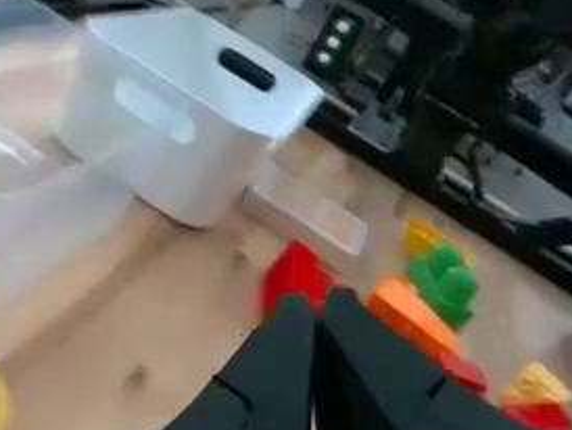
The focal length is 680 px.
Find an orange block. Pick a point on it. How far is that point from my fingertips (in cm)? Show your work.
Where the fingertips would meet: at (310, 319), depth ≈ 11.0 cm
Orange block: at (389, 299), depth ≈ 42.7 cm
Forward = object depth - fingertip depth = 42.7 - 11.0 = 31.7 cm
Right of the fingertips ≈ 7.9 cm
Down from the fingertips ≈ 4.3 cm
Straight-line distance = √(forward² + right² + down²) = √(31.7² + 7.9² + 4.3²) = 33.0 cm
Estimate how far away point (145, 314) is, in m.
0.350
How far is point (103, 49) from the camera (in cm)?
40.1
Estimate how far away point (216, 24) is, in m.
0.581
